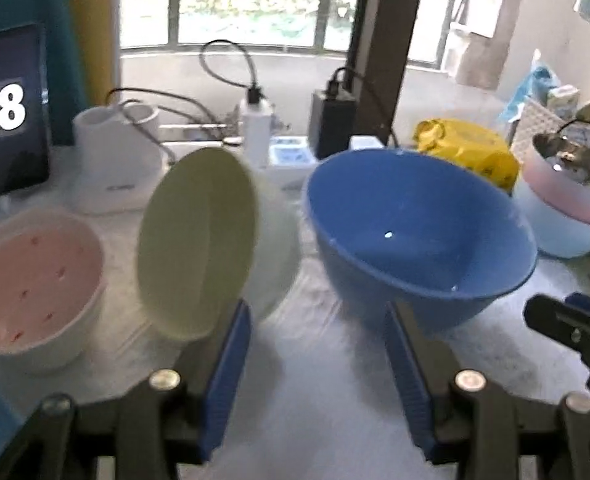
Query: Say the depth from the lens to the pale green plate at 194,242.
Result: 276 mm
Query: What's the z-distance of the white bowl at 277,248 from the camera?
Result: 200 mm
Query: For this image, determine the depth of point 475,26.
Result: 1795 mm
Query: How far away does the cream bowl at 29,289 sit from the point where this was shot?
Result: 235 mm
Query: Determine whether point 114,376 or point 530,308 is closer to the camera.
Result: point 530,308
